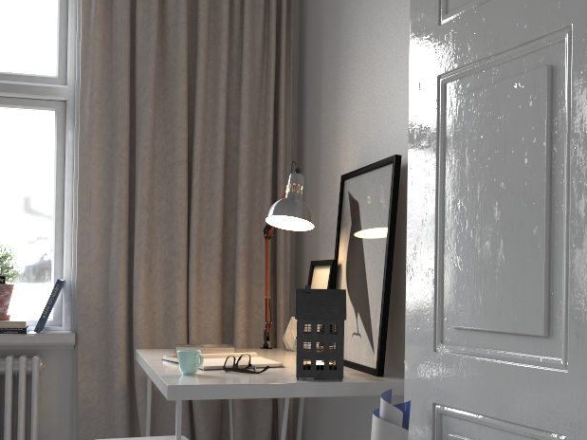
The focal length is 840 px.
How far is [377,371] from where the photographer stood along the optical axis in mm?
2277

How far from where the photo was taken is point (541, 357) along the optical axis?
1.51 meters

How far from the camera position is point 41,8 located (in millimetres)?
3485

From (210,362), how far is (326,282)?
0.52 meters

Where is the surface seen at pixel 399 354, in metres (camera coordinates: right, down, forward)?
(0.30, 0.38, 2.38)

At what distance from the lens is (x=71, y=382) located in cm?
329

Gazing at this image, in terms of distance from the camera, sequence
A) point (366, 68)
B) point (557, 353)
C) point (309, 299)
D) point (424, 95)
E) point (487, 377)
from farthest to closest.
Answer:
point (366, 68) > point (309, 299) > point (424, 95) > point (487, 377) > point (557, 353)

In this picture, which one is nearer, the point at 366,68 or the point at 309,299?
the point at 309,299

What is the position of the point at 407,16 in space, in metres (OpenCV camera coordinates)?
(0.33, -0.58, 2.43)

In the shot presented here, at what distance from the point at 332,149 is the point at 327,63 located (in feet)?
1.13

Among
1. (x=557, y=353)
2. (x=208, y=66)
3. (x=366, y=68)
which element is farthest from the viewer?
(x=208, y=66)

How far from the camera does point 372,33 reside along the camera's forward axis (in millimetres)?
2722

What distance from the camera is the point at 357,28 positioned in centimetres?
286

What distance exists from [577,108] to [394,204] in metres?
0.90

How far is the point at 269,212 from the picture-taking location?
9.08 feet

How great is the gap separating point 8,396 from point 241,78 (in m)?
1.54

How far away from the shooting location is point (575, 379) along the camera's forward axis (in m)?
1.42

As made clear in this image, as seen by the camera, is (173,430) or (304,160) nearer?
(173,430)

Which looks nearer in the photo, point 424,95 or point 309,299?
point 424,95

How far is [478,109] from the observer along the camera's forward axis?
1721 millimetres

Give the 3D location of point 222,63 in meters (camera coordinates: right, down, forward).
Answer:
(-0.28, -0.62, 3.41)

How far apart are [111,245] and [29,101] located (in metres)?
0.69

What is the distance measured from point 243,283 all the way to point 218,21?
106cm
